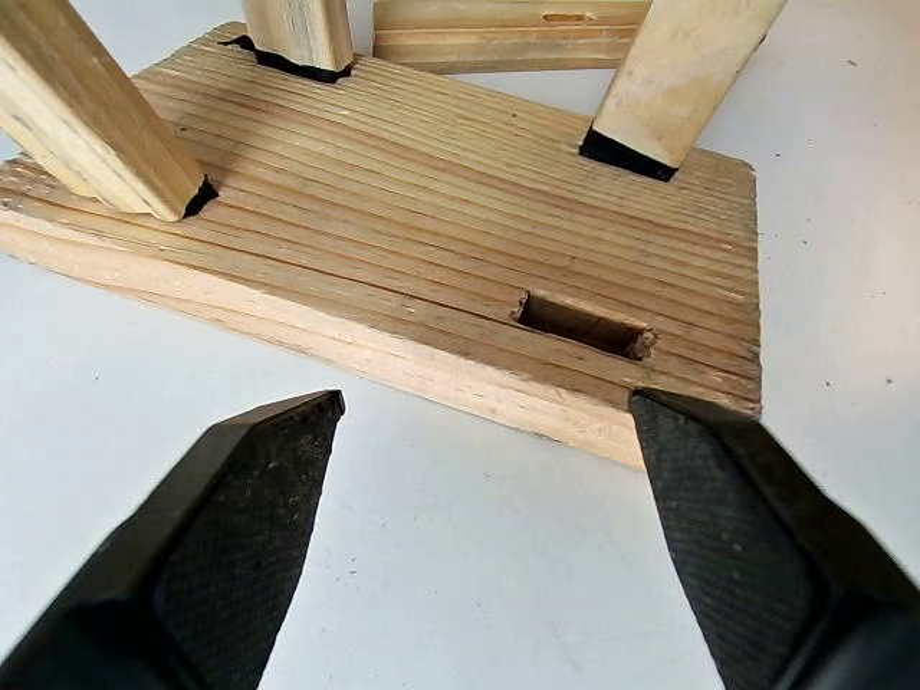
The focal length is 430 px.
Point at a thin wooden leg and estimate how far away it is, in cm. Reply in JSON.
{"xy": [692, 49], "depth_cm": 13.8}
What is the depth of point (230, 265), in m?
0.131
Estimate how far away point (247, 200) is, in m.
0.145
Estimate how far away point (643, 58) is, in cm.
14.5
